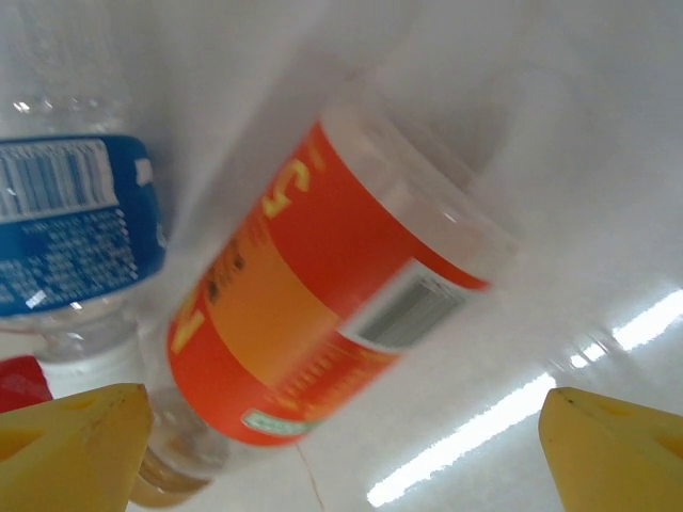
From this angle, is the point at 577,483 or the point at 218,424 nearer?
the point at 577,483

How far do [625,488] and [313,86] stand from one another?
12.8 centimetres

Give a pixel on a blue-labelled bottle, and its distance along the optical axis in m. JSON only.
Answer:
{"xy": [75, 213], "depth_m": 0.111}

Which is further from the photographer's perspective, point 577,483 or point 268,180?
point 268,180

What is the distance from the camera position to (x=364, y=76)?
13.2cm

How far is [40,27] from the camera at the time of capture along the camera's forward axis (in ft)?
0.511

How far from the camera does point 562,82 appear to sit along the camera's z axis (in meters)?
0.119

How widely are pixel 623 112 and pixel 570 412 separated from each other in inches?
3.41

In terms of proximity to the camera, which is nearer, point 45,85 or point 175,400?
point 175,400

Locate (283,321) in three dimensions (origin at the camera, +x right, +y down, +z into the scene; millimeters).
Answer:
(-12, 14, 91)

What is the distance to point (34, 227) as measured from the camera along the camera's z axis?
106 millimetres

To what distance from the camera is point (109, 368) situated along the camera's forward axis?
0.142 m

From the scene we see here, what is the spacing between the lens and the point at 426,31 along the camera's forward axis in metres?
0.124

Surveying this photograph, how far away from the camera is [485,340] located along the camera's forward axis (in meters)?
0.143

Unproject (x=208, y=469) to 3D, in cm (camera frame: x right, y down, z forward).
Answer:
(-4.3, 7.1, 13.8)

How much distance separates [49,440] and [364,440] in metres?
0.122

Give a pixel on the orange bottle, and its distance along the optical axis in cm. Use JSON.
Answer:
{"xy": [310, 299], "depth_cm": 8.8}

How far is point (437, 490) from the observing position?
16.3cm

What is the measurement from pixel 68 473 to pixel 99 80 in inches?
5.55
